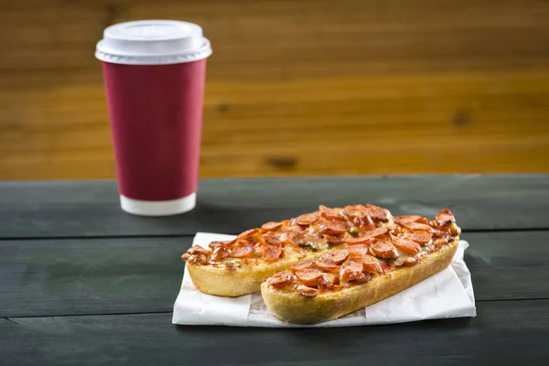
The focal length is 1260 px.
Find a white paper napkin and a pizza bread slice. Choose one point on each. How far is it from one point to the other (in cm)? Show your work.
White paper napkin: at (383, 312), depth ≈ 85.4 cm
Pizza bread slice: at (279, 247), depth ≈ 90.0 cm
Offset across the image ≈ 8.2 cm
Depth offset = 90.0 − 85.4 = 4.6 cm
Distance = √(offset across the image² + depth offset²) = √(8.2² + 4.6²) = 9.4 cm
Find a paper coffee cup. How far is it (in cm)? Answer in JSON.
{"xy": [156, 112], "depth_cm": 104.4}
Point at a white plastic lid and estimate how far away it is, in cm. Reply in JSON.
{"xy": [153, 43], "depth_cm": 102.1}
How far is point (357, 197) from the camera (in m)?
1.095
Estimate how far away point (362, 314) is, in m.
0.853
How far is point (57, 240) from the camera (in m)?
0.999
